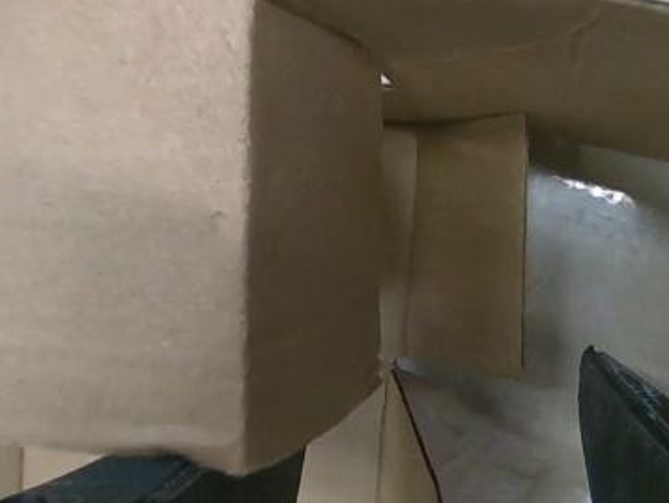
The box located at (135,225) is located 7.5 cm from the end effector's fingertips.
